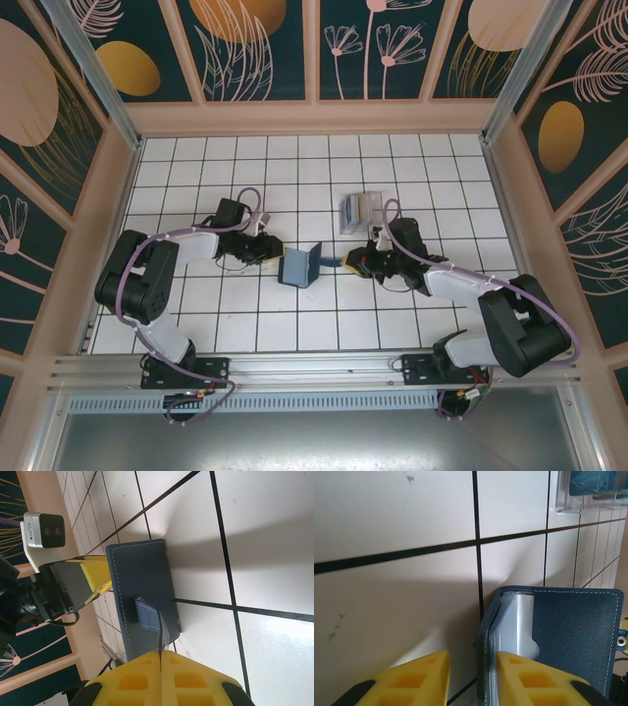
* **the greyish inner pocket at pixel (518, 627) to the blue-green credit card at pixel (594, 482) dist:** 154 mm
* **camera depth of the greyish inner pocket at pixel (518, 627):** 147 mm
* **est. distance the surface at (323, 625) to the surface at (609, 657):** 173 mm
